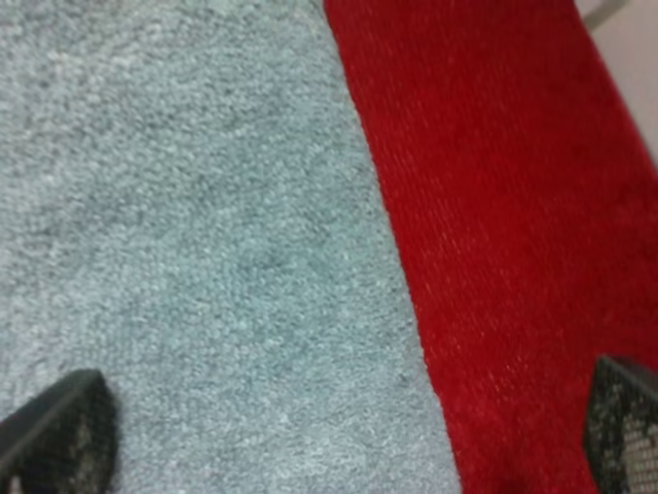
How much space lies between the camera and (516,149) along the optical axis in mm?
210

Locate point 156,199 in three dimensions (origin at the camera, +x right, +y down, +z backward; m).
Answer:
(-0.036, -0.010, -0.128)

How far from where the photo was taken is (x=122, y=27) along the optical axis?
0.408 feet

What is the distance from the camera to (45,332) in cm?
12.6

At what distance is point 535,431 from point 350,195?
116 mm

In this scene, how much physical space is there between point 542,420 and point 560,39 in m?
0.13

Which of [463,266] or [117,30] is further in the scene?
[463,266]

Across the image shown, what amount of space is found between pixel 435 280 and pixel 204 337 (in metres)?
0.10

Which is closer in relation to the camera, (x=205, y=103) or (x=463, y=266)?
(x=205, y=103)

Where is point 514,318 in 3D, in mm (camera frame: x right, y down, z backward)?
(61, 23, -208)

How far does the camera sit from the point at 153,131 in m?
0.13

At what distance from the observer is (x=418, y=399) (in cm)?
14.5

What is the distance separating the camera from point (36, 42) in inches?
4.80

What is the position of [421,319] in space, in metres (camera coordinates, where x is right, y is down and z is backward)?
(0.029, 0.023, -0.202)

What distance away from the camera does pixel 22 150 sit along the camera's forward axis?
125 mm

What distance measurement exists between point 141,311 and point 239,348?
2.1 cm

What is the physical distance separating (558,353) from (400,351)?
0.298 ft

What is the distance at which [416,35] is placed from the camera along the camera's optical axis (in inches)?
8.04

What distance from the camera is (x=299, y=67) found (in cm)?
13.4

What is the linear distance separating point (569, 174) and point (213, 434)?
149 mm

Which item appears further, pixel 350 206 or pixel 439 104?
pixel 439 104
